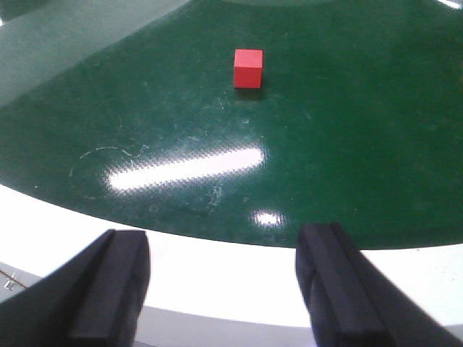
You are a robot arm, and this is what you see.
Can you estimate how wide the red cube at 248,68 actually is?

3.6 cm

